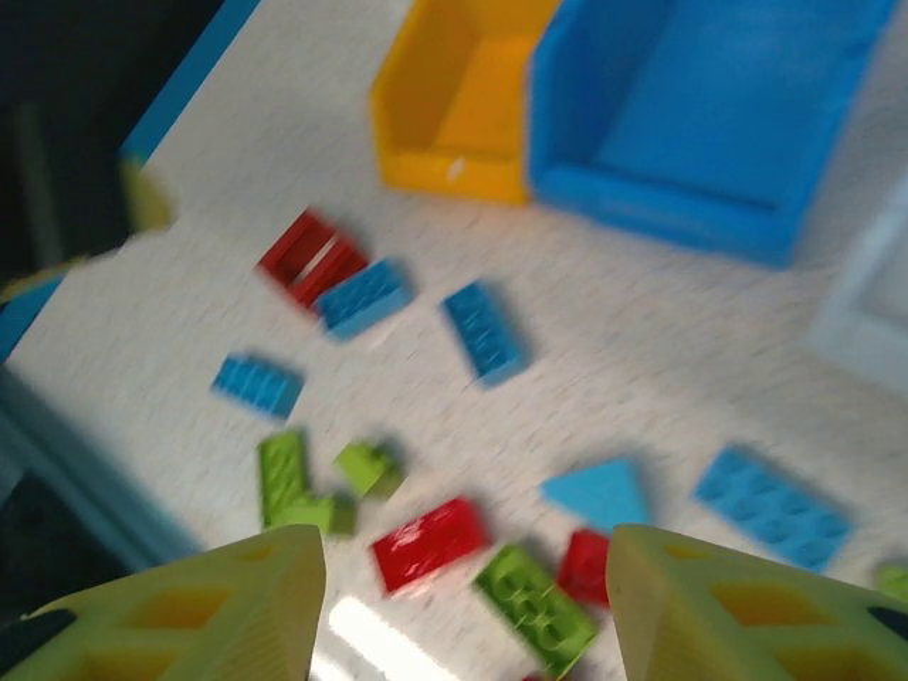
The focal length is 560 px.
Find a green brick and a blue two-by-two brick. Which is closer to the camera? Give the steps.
Green brick: pixel (534, 606), depth ≈ 28.7 cm
Blue two-by-two brick: pixel (497, 353), depth ≈ 34.0 cm
Compare the depths: 28.7 < 34.0
Closer: green brick
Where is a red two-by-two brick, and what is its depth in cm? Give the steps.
Position in the image: (449, 532)
Edges: (379, 567), (480, 518)
Size in pixels = √((480 - 379)² + (567 - 518)²) = 112 px
Actual size ≈ 6.5 cm
Depth = focal length · actual size / size in pixels = 560 · 6.5 / 112 = 32.5 cm
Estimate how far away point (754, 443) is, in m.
0.295
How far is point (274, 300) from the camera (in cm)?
45.0
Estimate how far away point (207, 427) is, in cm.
42.7
